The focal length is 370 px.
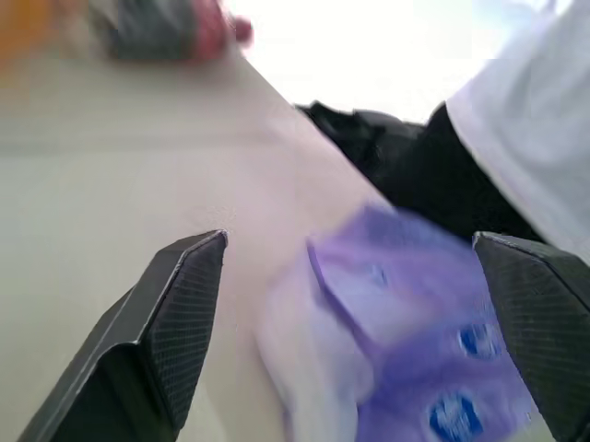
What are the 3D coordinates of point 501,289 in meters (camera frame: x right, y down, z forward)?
(0.053, 0.017, 0.090)

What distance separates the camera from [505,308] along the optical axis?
0.287ft

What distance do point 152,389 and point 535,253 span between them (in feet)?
0.266

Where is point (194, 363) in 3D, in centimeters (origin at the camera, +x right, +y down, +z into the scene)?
(-2.0, 3.0, 7.5)

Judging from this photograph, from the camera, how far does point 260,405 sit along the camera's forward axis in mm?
134

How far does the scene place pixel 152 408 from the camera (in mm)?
63

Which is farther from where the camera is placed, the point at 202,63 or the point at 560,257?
the point at 202,63

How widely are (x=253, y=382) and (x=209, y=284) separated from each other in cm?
7.0

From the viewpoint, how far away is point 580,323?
63mm

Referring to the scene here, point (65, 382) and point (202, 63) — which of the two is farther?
point (202, 63)

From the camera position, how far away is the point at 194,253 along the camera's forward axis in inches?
3.17

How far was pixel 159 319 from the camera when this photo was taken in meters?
0.062

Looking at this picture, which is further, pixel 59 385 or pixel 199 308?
pixel 199 308

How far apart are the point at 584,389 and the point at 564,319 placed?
12 millimetres

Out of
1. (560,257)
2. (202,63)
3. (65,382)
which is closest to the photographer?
(65,382)

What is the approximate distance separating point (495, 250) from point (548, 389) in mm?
34

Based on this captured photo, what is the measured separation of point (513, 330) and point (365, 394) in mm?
68

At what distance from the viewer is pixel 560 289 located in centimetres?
6.8

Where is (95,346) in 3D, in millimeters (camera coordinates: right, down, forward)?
(-31, 20, 57)

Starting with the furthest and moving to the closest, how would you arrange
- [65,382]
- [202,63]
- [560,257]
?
1. [202,63]
2. [560,257]
3. [65,382]

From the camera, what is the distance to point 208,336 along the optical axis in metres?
0.084

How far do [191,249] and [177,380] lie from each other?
0.089ft

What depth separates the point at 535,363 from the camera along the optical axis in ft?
0.247
